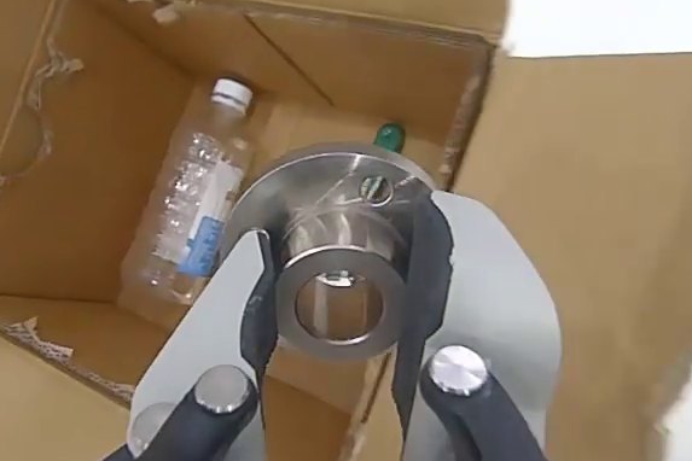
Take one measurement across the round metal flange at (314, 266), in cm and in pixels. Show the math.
True span ~ 4.6 cm
Edge pixels: (295, 347), (345, 143)
Span in the image = sqrt((345 - 295)**2 + (347 - 143)**2) = 210 px
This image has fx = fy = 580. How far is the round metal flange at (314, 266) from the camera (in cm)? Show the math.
Depth = focal length * true span / span in the image = 580 * 4.6 / 210 = 12.7 cm
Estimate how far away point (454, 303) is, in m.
0.10
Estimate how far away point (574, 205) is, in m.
0.22
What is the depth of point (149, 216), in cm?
50.8
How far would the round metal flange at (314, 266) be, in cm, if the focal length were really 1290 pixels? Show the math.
Depth = focal length * true span / span in the image = 1290 * 4.6 / 210 = 28.3 cm
